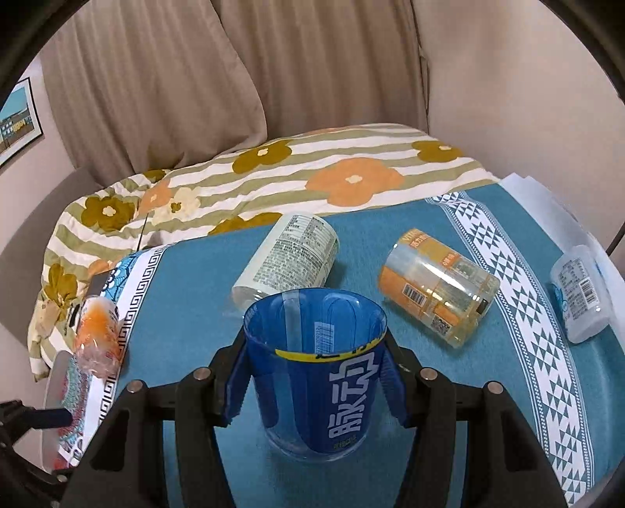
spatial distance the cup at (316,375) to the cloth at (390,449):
4.1 inches
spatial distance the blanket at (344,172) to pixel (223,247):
22.1 inches
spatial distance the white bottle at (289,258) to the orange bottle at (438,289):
4.0 inches
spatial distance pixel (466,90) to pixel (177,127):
57.8 inches
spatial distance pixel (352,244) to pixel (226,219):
21.8 inches
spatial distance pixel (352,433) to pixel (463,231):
9.5 inches
